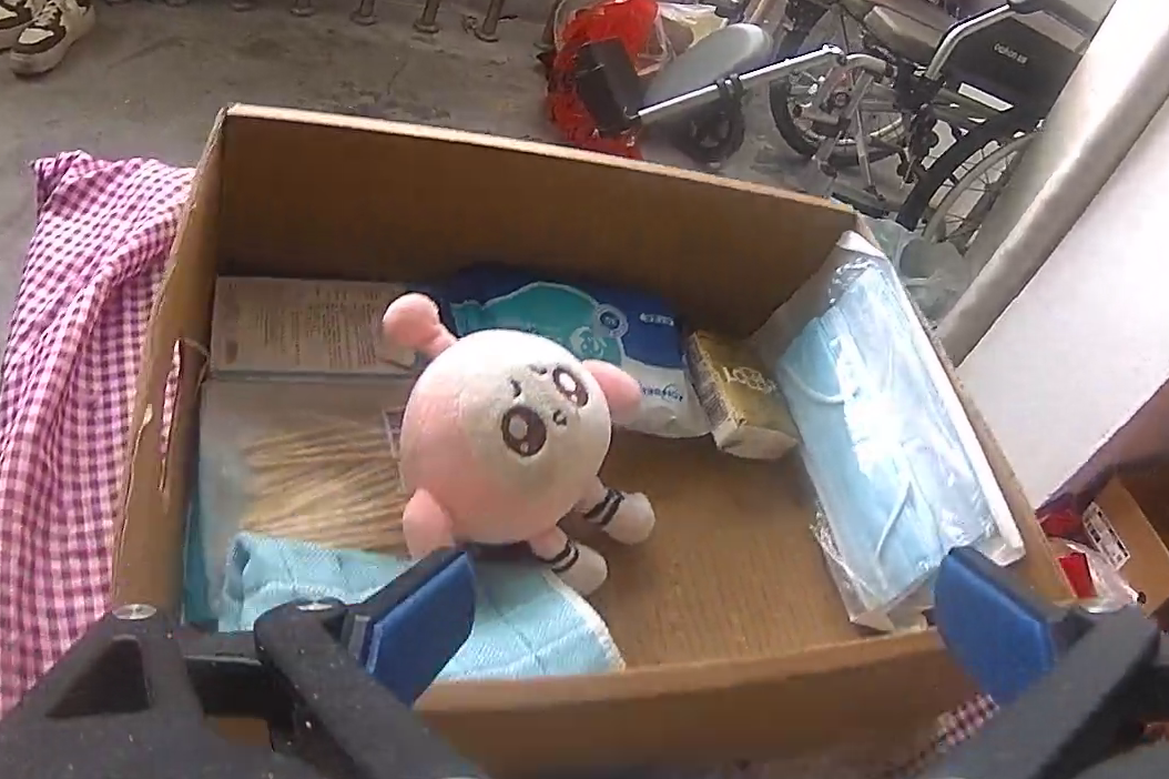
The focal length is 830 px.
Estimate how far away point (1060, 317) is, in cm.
116.1
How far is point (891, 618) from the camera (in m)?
0.419
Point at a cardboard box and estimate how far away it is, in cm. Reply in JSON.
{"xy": [521, 189], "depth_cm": 42.1}
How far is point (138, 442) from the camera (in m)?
0.214
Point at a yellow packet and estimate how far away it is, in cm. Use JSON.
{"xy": [743, 390], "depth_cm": 47.0}
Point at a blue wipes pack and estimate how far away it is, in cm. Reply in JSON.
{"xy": [576, 314], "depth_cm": 44.6}
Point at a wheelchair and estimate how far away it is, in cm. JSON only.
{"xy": [920, 53], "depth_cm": 122.0}
